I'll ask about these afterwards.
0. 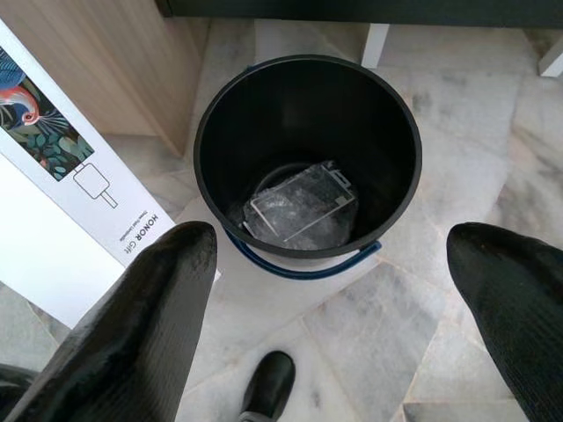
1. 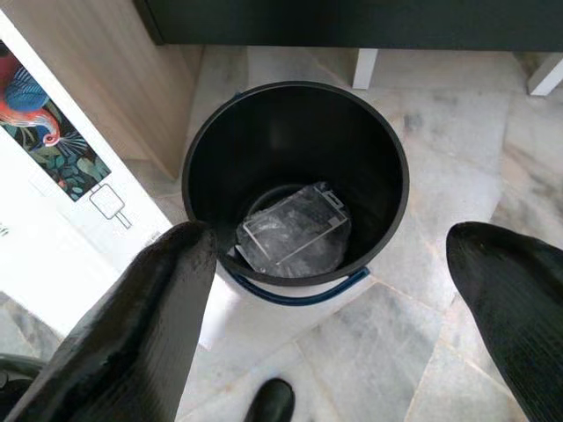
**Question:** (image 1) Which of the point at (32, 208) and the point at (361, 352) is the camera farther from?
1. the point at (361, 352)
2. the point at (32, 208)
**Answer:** 1.

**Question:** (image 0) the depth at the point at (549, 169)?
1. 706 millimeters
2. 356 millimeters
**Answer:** 1.

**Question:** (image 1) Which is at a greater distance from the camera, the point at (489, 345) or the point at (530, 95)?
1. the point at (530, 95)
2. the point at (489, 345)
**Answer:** 1.

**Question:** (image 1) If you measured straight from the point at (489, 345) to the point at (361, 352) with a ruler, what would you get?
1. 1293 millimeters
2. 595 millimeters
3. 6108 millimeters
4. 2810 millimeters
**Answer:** 2.

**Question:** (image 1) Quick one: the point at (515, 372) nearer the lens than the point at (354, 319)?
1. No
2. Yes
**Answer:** 2.

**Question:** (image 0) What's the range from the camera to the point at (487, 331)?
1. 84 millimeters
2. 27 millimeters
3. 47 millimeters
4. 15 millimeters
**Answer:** 1.

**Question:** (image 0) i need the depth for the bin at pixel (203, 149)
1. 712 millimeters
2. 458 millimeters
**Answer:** 2.

